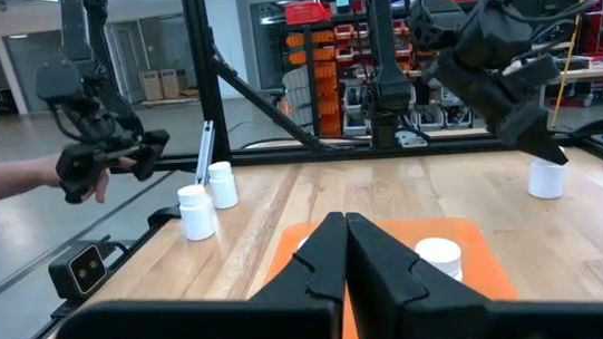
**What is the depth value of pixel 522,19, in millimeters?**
442mm

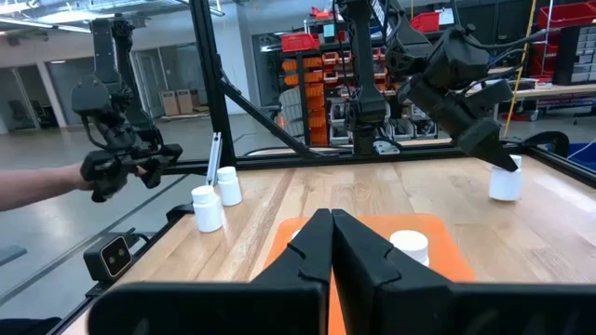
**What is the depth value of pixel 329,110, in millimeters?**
2573mm

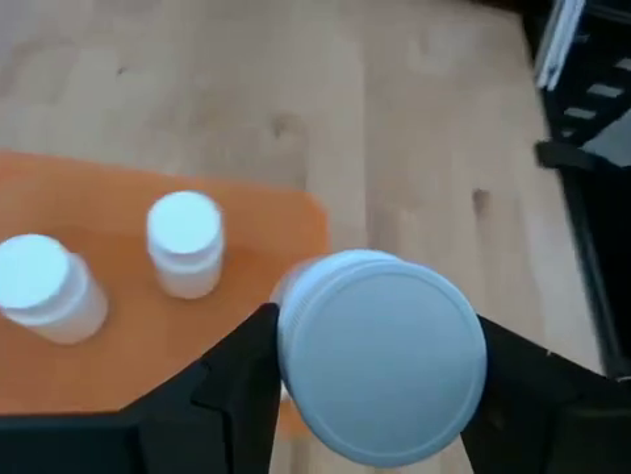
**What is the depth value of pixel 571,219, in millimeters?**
354mm

